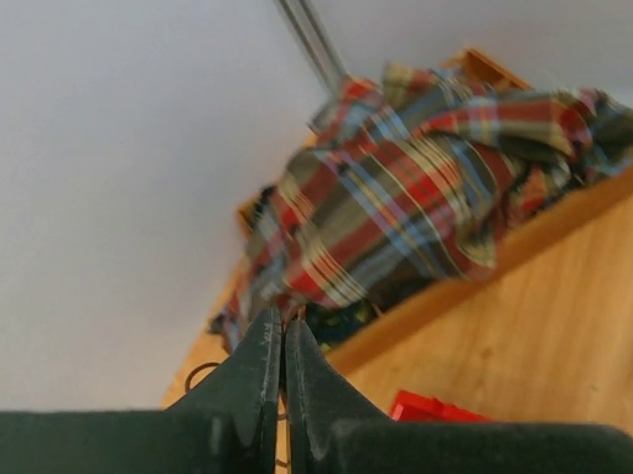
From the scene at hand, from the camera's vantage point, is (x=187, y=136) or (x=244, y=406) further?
(x=187, y=136)

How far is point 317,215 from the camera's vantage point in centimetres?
46.9

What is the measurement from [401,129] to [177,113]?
0.262 meters

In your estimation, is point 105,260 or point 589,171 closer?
point 589,171

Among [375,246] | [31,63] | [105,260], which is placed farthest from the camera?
[105,260]

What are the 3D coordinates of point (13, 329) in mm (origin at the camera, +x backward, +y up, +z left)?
(-469, -85, 278)

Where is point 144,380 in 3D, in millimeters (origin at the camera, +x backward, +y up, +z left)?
(-594, -164, 197)

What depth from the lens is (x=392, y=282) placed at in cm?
45.6

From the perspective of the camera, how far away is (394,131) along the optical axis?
0.463 m

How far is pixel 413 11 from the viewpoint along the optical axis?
639mm

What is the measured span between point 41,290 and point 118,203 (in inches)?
4.51

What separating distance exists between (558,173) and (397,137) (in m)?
0.135

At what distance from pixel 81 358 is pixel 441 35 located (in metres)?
0.543

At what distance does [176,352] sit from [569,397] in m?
0.417

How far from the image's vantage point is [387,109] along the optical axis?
48.5 centimetres

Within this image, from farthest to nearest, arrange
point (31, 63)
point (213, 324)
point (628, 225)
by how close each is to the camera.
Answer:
point (213, 324), point (628, 225), point (31, 63)

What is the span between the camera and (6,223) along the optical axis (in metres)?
0.456

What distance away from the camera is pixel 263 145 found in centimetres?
70.0

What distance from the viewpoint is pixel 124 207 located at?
1.796ft

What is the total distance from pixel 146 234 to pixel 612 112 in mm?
461

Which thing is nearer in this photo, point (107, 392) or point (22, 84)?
point (22, 84)

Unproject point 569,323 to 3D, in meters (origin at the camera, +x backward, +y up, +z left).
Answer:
(-0.463, -0.074, -0.215)

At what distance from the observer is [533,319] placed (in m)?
0.478
